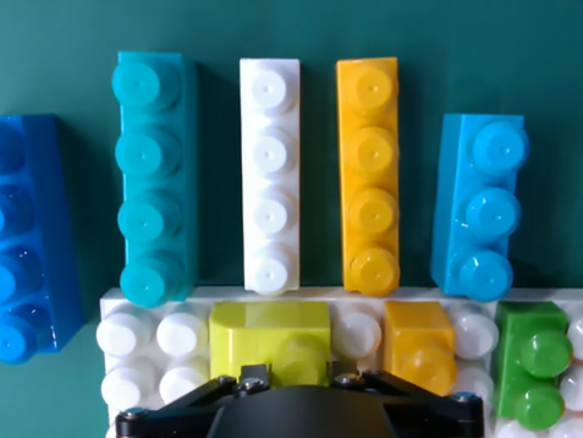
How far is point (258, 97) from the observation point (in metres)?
0.276

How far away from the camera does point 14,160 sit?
10.83 inches

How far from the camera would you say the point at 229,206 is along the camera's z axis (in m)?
0.326

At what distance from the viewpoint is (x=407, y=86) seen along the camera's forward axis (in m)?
0.310

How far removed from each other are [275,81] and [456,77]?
0.351 ft

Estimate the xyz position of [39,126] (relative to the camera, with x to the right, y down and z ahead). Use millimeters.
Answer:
(-133, -49, 297)

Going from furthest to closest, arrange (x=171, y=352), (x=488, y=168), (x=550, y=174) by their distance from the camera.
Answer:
(x=550, y=174)
(x=171, y=352)
(x=488, y=168)

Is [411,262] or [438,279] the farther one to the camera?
[411,262]

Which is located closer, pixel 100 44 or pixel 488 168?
pixel 488 168

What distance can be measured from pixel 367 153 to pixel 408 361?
4.14 inches

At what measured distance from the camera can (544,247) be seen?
32.6 centimetres

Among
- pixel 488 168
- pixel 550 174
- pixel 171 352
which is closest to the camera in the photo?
pixel 488 168

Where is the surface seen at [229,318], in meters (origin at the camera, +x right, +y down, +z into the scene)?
(-0.032, 0.051, 0.282)

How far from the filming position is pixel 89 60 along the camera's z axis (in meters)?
0.312

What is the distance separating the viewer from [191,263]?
12.00 inches

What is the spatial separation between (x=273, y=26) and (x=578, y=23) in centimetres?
16.8

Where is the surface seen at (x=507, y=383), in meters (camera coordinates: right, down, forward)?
(0.117, 0.089, 0.296)

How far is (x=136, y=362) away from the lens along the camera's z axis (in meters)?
0.302

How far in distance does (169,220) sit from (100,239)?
0.270 ft

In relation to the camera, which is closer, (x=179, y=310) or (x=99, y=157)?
(x=179, y=310)

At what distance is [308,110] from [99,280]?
16.1 cm

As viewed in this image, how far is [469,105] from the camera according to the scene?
1.022 feet

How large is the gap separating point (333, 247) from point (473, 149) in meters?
0.102
